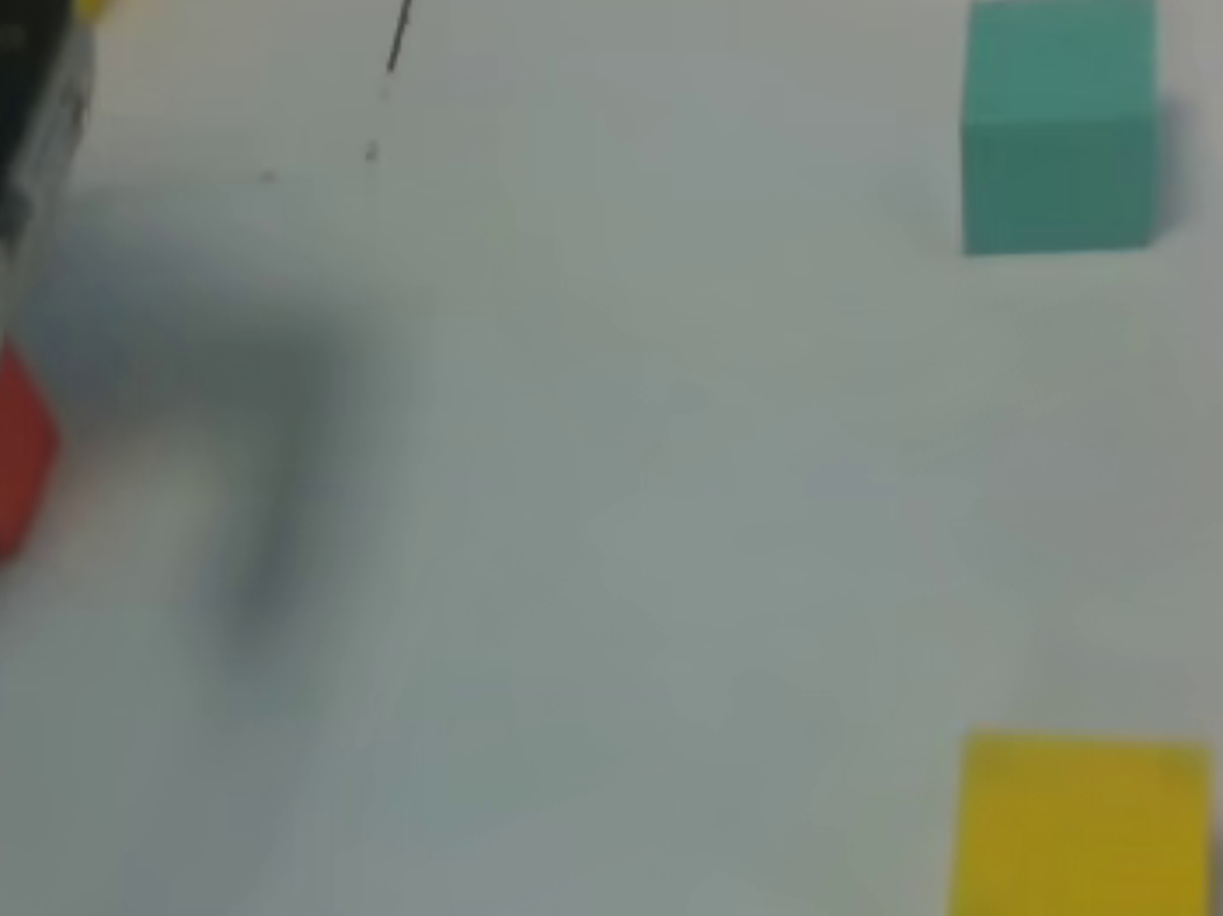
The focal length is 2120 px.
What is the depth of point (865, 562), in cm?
44.4
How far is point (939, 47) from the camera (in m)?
0.54
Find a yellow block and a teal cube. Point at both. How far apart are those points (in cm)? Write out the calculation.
Yellow block: pixel (1081, 875), depth: about 35.2 cm
Teal cube: pixel (1064, 71), depth: about 45.6 cm
Gap in the image plane: about 16.4 cm
Depth gap = 45.6 - 35.2 = 10.4 cm
Straight-line distance = sqrt(gap in the image plane^2 + depth gap^2) = sqrt(16.4^2 + 10.4^2) = 19.4 cm
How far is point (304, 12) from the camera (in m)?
0.60
